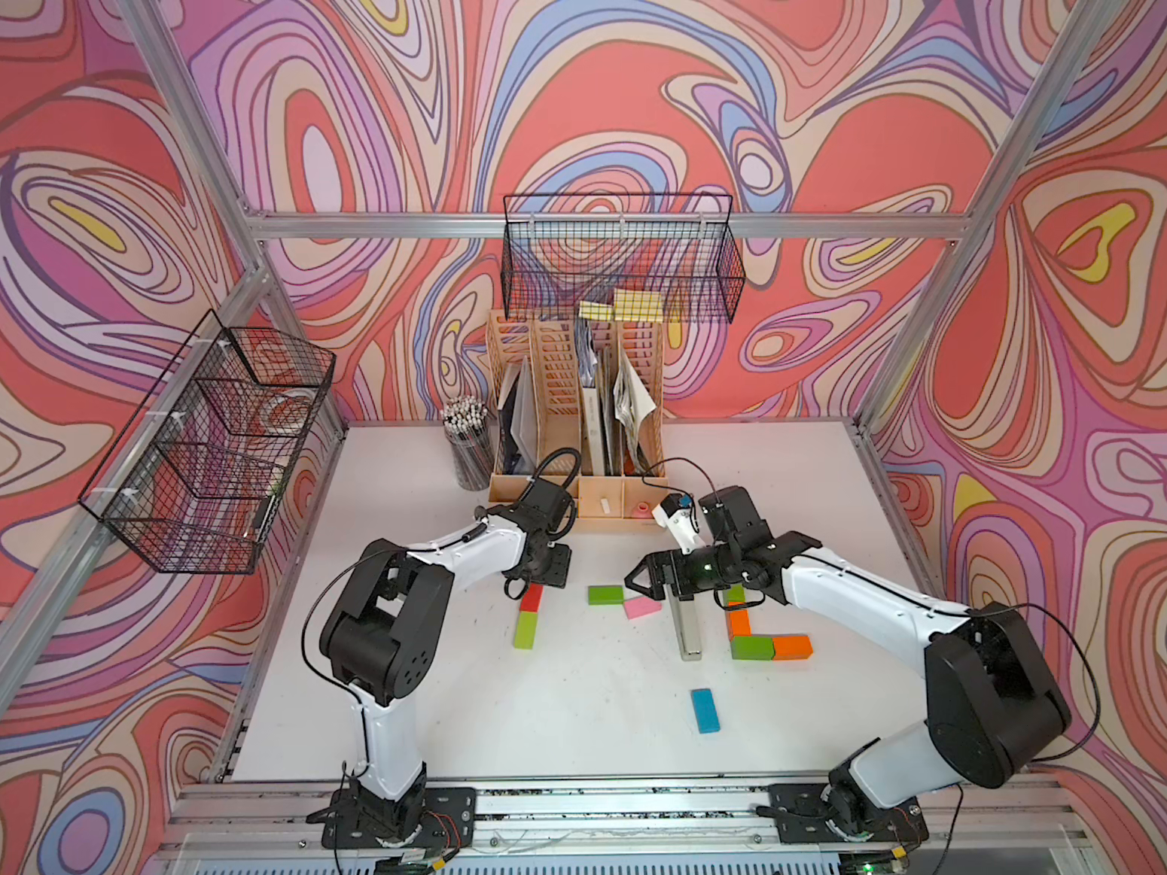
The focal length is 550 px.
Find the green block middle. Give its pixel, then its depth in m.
(598, 593), 0.959 m
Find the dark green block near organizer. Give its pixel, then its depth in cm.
(743, 648), 90.2 cm
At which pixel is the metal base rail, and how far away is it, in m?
(669, 829), 0.744 m
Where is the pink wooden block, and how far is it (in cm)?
(635, 609), 94.0 cm
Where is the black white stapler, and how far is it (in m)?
(687, 612), 0.906 m
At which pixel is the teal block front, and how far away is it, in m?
(705, 712), 0.832 m
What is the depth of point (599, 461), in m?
0.989
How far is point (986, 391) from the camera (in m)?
0.906
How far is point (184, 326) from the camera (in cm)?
77.4
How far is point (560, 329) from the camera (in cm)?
109.2
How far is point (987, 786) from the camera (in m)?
0.452
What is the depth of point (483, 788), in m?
0.783
